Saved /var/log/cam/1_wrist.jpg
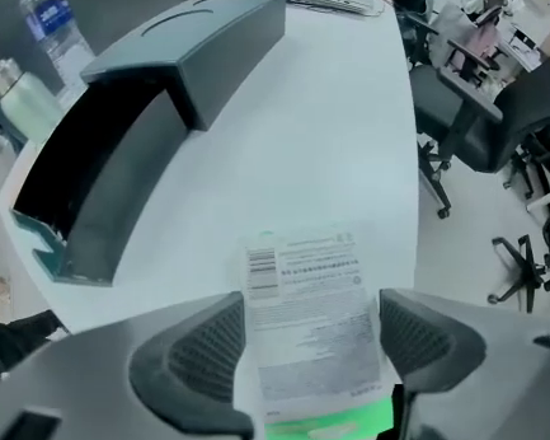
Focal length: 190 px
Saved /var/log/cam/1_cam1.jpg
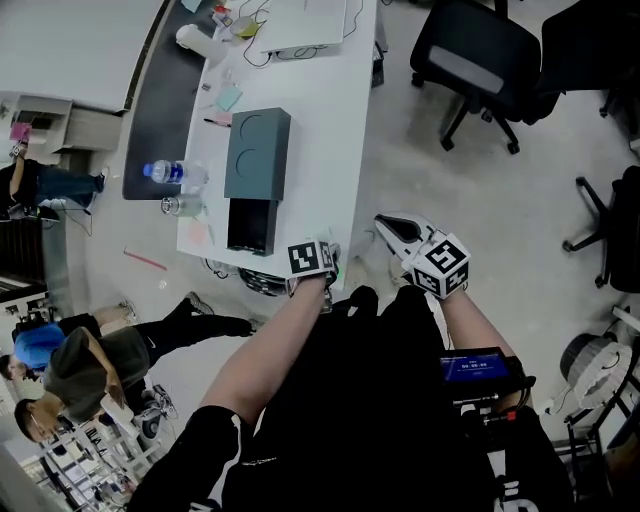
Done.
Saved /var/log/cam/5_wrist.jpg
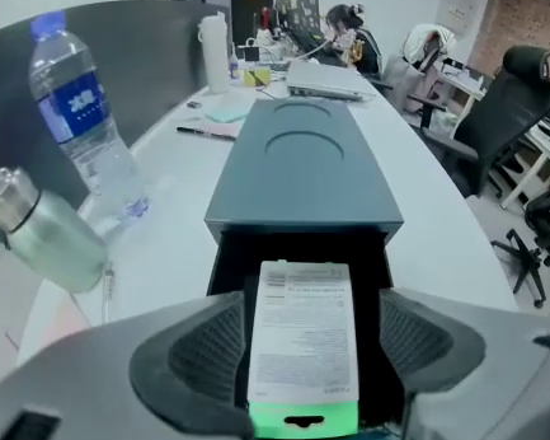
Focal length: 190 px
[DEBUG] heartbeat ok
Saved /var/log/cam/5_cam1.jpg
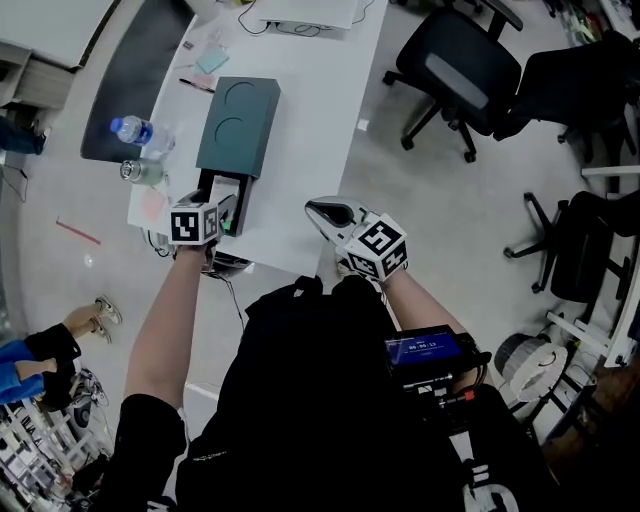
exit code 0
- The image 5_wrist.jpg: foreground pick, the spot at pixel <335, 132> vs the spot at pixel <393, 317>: spot at pixel <393, 317>
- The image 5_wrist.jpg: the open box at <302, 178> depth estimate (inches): 6
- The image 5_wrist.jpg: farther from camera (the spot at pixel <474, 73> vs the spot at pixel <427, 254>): spot at pixel <474, 73>
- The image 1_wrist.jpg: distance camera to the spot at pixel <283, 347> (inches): 4
